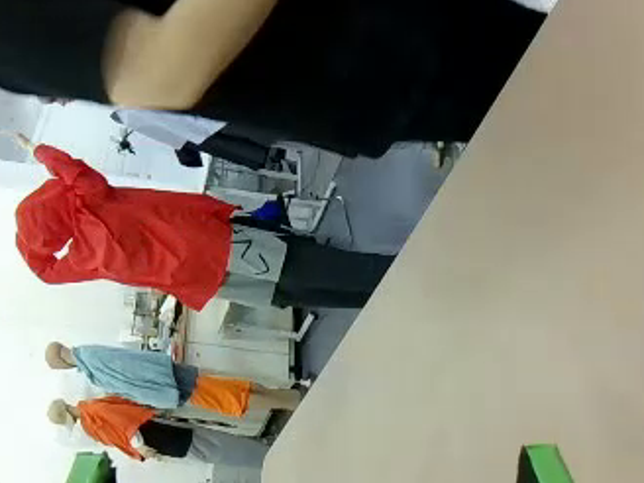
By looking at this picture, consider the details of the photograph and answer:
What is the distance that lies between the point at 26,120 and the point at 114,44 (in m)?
4.625

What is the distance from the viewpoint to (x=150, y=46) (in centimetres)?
70.7

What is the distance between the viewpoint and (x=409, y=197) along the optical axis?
10.710 ft

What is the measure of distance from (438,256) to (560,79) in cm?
23.8

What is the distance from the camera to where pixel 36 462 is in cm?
493.9

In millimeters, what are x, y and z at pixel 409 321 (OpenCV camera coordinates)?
(93, 84, 752)

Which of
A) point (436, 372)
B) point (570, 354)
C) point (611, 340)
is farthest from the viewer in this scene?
point (436, 372)

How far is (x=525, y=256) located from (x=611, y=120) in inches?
5.26

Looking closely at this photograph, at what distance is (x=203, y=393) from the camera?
428.9 cm

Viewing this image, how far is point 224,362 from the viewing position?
15.135 feet

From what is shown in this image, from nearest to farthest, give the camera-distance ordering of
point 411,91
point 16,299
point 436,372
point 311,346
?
point 436,372, point 411,91, point 311,346, point 16,299

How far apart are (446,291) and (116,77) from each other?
16.08 inches

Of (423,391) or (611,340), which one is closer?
(611,340)

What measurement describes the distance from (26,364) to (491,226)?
5438 mm

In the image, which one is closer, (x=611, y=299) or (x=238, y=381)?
(x=611, y=299)

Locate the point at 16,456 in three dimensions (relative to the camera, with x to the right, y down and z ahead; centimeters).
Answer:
(-233.0, 160.9, 489.2)

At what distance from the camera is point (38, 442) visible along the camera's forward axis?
5.021 meters

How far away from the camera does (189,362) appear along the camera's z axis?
4.509m

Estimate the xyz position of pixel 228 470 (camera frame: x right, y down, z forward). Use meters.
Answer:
(-0.693, 1.683, 5.035)

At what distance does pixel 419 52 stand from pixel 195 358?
3983mm

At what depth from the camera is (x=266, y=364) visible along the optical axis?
4.726 meters

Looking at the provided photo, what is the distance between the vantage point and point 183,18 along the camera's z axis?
698 mm

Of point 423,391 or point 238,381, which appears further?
point 238,381
